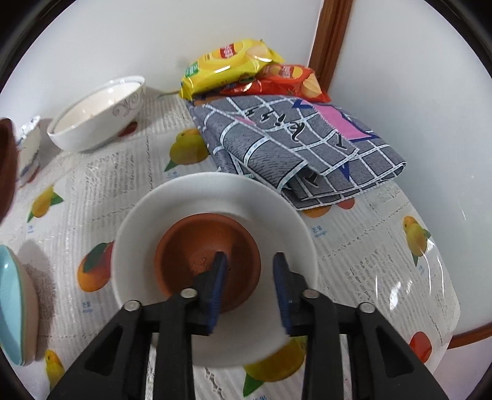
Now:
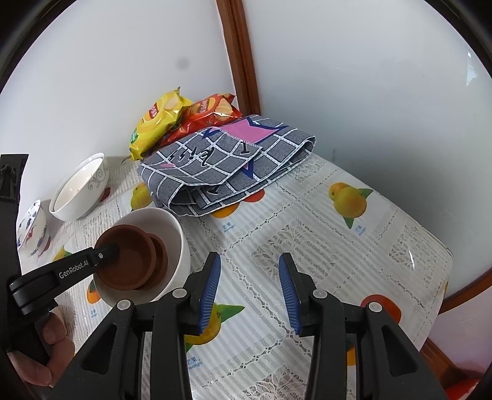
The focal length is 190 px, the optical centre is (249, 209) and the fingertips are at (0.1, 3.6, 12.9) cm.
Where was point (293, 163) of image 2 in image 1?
[382, 180]
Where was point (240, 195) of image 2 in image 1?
[336, 196]
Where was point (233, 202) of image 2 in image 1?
[328, 202]
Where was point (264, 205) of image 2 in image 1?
[355, 217]
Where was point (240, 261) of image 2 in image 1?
[332, 280]
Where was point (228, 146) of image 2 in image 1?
[320, 130]
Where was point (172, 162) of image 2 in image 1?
[252, 120]
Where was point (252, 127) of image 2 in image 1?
[344, 120]
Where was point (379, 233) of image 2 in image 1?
[431, 277]
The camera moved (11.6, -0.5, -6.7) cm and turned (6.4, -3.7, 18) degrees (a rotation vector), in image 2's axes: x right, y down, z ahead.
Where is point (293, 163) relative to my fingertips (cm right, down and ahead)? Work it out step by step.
In image 1: (382, 180)
Lens distortion: too large to triangulate
Estimated depth: about 27.9 cm
Right of the camera: about 6.7 cm
Down from the camera: about -7.1 cm
From the fingertips = (right, down, depth) - fingertips = (6.7, -7.1, 27.9) - (0.1, 3.6, 12.9) = (6.6, -10.7, 15.0) cm
Would closing now pinch that exact spot? no
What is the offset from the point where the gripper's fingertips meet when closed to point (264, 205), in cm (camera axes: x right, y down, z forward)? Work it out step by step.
In image 1: (355, 217)
Lens distortion: too large to triangulate
Estimated depth: about 25.5 cm
Right of the camera = (x - centre x) * depth / focal length = (264 - 249) * 25.5 / 190 = 2.0 cm
Down from the camera = (y - centre y) * depth / focal length = (205 - 209) * 25.5 / 190 = -0.5 cm
From the fingertips = (right, down, depth) - fingertips = (2.0, -0.5, 25.5) - (0.1, 3.6, 12.9) = (1.9, -4.1, 12.6) cm
Would closing now pinch that exact spot? no
